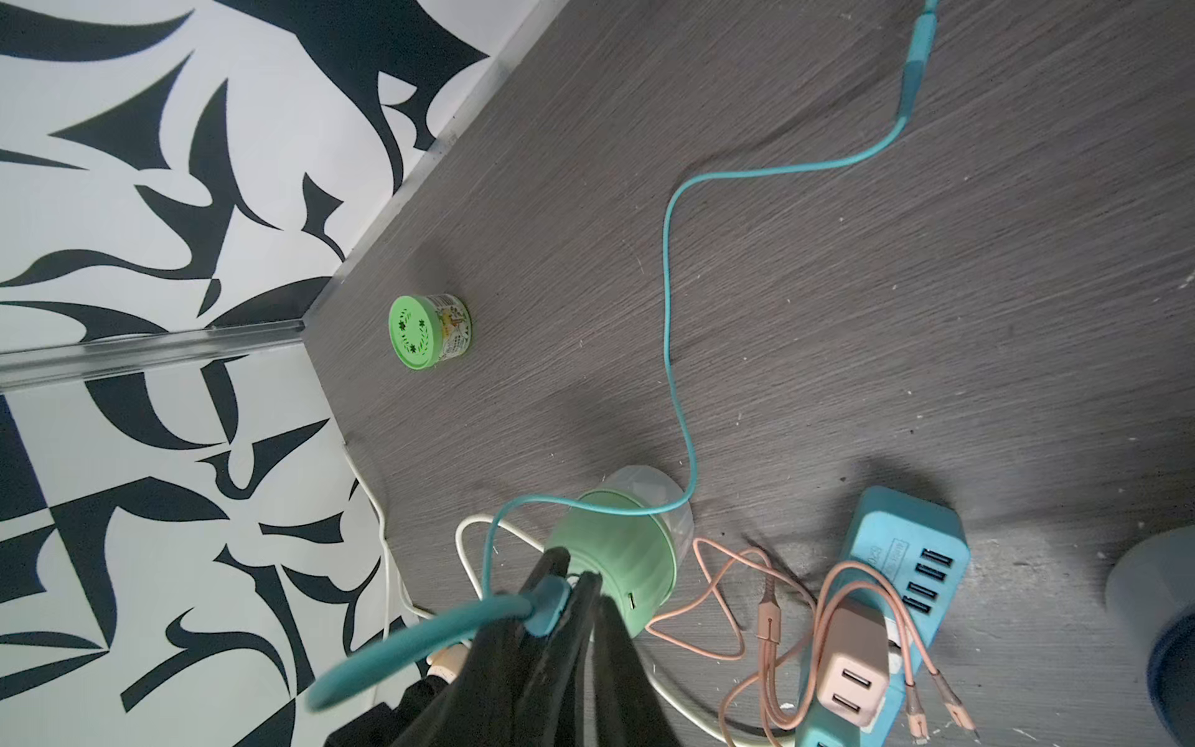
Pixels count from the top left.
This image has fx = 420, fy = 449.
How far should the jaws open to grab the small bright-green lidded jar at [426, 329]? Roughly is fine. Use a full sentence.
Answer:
Measured across, the small bright-green lidded jar at [426, 329] comes to 8cm.
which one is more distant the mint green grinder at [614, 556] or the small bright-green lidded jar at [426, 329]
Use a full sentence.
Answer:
Between the small bright-green lidded jar at [426, 329] and the mint green grinder at [614, 556], the one that lies farther from the camera is the small bright-green lidded jar.
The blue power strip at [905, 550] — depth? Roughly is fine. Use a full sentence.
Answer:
From the lens, the blue power strip at [905, 550] is about 24cm away.
